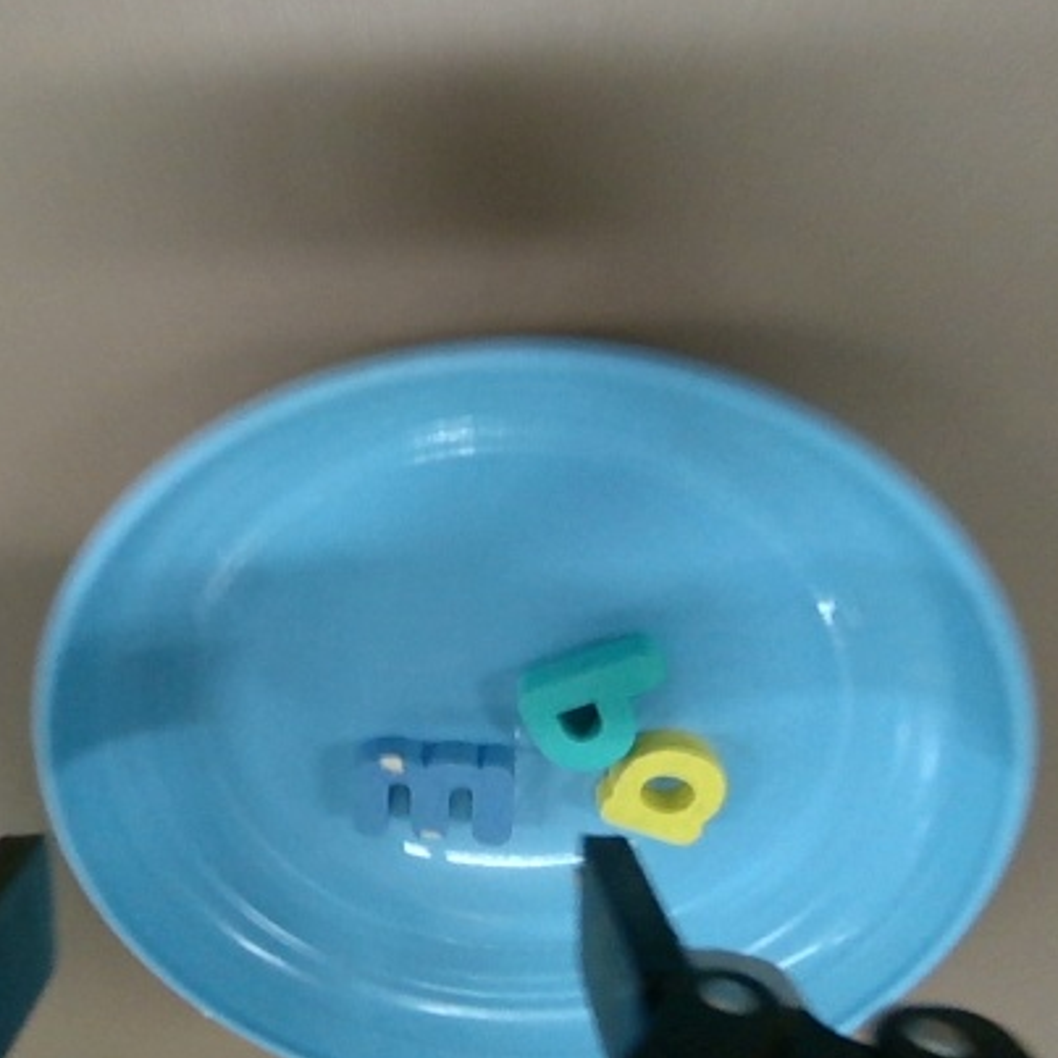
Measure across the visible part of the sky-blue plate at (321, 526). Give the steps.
Real size ~ 19.3 cm
Edge pixels: (53, 827), (1007, 604)
Apparent size = sqrt((1007 - 53)**2 + (827 - 604)**2) = 980 px
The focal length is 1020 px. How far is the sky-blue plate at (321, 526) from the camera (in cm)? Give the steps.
Distance from the camera = focal length * real size / apparent size = 1020 * 19.3 / 980 = 20.1 cm
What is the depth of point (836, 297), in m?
0.185
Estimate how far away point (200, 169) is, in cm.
18.5
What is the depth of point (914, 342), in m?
0.187
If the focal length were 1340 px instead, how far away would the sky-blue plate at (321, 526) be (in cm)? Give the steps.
Distance from the camera = focal length * real size / apparent size = 1340 * 19.3 / 980 = 26.4 cm
